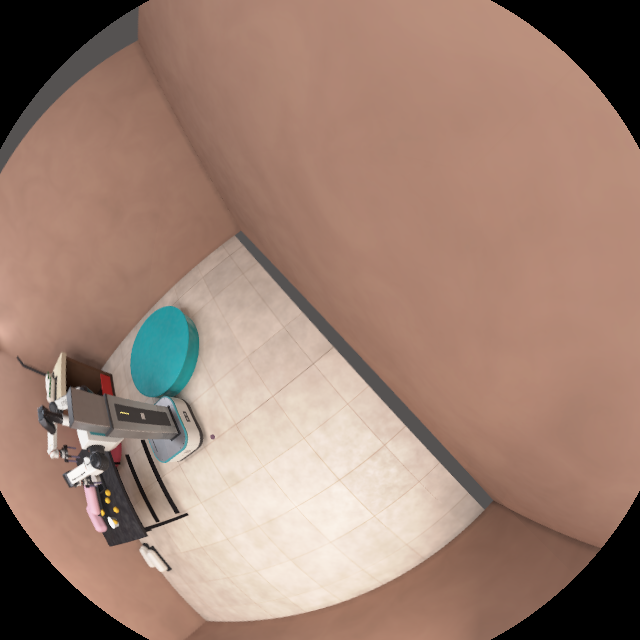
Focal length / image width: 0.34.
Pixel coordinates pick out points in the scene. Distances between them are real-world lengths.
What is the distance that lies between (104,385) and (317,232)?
3058mm

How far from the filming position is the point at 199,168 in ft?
5.096

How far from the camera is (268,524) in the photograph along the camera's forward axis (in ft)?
3.678

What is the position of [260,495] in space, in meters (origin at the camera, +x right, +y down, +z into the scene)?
(-0.451, 1.330, 1.240)

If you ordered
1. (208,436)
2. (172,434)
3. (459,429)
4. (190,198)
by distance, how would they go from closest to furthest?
(459,429) → (172,434) → (208,436) → (190,198)

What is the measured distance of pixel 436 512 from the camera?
3.200 ft

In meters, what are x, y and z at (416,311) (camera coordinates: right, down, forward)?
(0.254, -0.022, 0.537)

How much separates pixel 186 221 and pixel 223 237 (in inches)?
21.34

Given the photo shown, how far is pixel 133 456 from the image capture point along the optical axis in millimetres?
1453

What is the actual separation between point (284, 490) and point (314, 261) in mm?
1553

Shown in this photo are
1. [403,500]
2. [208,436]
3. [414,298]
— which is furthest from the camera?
[208,436]

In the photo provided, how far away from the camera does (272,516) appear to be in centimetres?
115.2

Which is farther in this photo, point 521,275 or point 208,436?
point 208,436

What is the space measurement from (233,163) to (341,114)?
0.909m

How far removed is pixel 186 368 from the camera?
165.7cm

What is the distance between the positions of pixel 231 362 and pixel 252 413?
0.476 meters

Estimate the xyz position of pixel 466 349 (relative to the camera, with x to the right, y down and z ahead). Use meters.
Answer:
(0.348, 0.070, 0.435)

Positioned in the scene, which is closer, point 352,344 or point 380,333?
point 380,333

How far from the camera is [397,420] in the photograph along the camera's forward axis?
1.344 metres

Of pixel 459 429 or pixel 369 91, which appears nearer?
pixel 369 91

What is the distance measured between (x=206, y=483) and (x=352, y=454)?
127.1 centimetres

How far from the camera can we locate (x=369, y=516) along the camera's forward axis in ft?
3.507

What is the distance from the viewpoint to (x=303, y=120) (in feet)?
1.077
